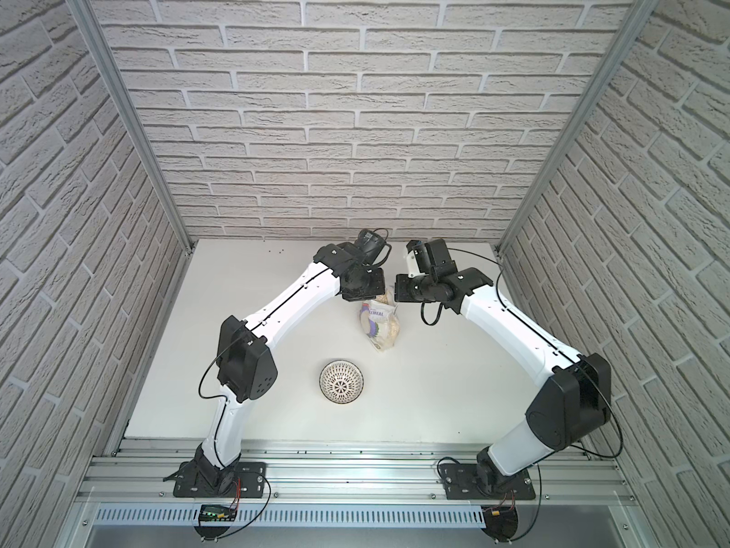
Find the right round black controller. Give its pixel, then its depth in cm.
(501, 521), 70.2 cm
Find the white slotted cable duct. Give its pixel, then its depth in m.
(185, 516), 0.710 m
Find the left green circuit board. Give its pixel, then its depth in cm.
(207, 513), 73.3 cm
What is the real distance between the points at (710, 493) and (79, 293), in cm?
127.3
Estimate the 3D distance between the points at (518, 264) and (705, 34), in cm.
70.0
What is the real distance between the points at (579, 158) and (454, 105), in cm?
37.1
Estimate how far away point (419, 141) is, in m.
0.952
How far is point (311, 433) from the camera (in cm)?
82.8
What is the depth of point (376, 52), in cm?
77.7
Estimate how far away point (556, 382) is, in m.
0.433
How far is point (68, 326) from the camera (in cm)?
69.4
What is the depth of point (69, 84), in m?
0.692
